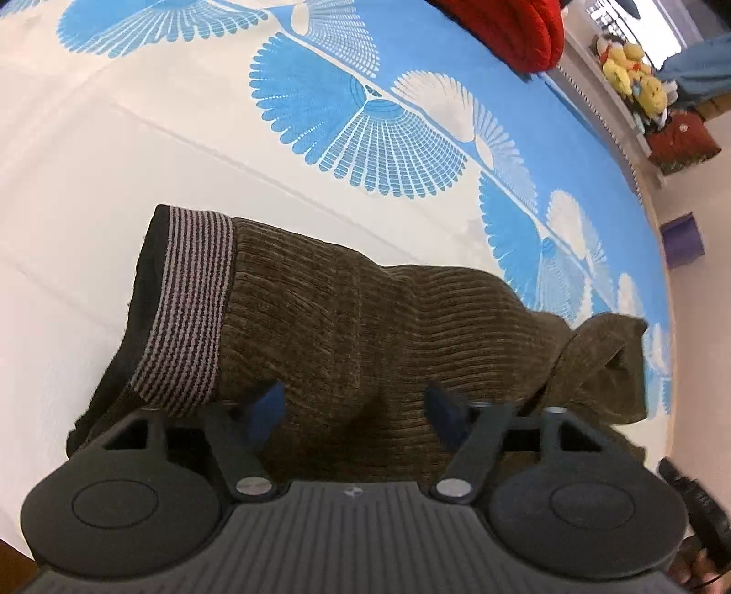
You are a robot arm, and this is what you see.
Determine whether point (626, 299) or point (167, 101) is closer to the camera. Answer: Point (167, 101).
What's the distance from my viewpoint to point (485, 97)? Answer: 49.8 cm.
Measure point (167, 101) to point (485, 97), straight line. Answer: 51.6 cm.
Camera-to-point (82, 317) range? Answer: 17.4 cm.
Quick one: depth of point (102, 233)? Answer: 19.0 cm.
